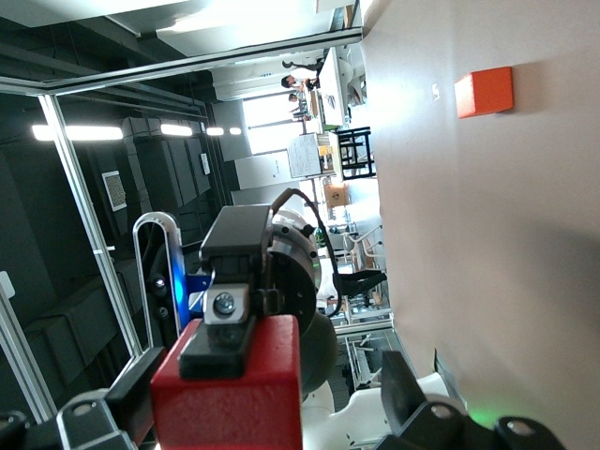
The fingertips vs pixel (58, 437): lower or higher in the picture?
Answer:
higher
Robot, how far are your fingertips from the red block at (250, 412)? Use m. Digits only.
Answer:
0.044
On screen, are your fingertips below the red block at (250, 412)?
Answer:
no
